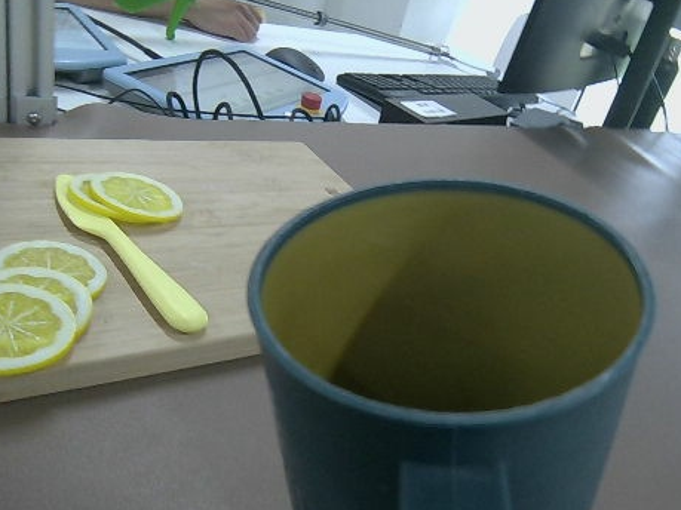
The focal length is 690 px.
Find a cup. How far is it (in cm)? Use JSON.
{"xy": [414, 303], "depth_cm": 17.8}
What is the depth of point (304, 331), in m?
0.17
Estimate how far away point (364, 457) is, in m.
0.12
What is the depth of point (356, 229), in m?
0.16
